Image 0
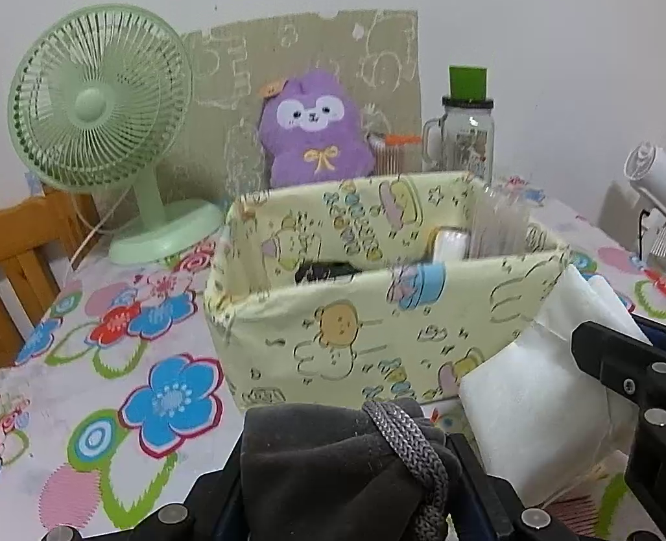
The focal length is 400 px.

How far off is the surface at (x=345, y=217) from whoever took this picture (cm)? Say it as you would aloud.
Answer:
Thirty-two centimetres
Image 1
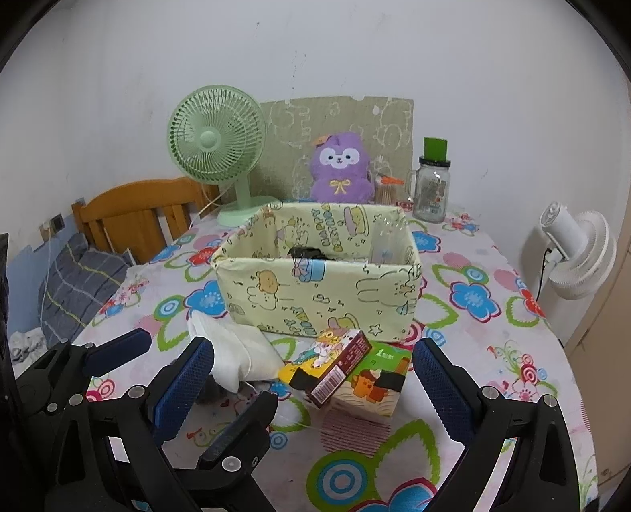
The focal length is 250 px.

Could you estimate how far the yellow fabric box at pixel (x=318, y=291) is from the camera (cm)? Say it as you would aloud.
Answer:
Twenty-two centimetres
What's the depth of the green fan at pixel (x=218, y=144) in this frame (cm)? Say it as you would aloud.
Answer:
Forty-one centimetres
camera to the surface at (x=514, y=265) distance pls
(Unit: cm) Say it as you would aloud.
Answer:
Sixty-five centimetres
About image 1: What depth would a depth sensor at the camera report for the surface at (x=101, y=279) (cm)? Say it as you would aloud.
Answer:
Sixty-seven centimetres
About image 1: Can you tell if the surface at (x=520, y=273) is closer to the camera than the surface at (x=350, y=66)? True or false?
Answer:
False
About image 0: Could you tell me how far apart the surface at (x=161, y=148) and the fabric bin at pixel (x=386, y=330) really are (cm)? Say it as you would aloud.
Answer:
Thirty-five centimetres
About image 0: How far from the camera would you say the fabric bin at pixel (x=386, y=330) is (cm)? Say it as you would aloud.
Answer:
Nineteen centimetres
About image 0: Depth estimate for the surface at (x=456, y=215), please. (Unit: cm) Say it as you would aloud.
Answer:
Thirty-three centimetres
